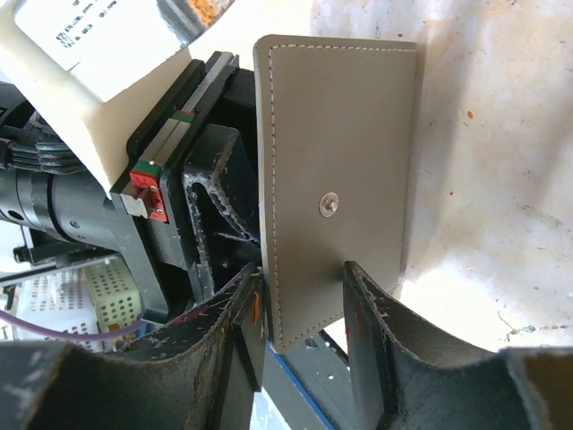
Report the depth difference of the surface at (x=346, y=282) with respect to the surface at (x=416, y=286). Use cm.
-4.4 cm
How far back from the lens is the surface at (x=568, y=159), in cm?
11.1 cm
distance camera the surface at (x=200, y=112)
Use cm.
12.6 cm
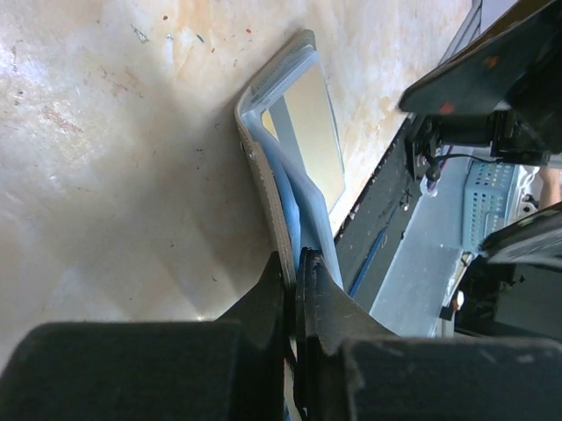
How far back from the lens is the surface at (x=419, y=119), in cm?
39.9 cm
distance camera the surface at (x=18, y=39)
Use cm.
9.9 cm
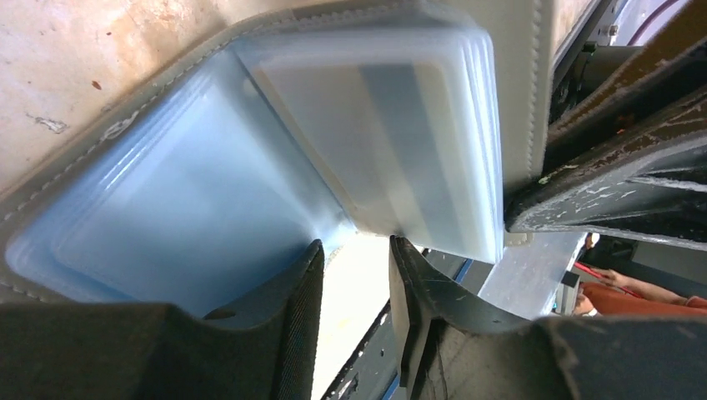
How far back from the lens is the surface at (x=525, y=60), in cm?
7.8 cm
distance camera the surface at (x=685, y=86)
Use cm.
10.7 cm
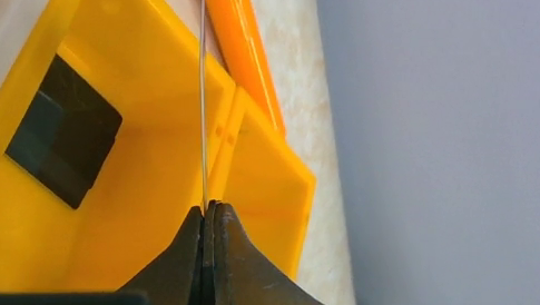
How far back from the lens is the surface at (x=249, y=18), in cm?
38.4 cm
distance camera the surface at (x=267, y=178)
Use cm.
36.6 cm
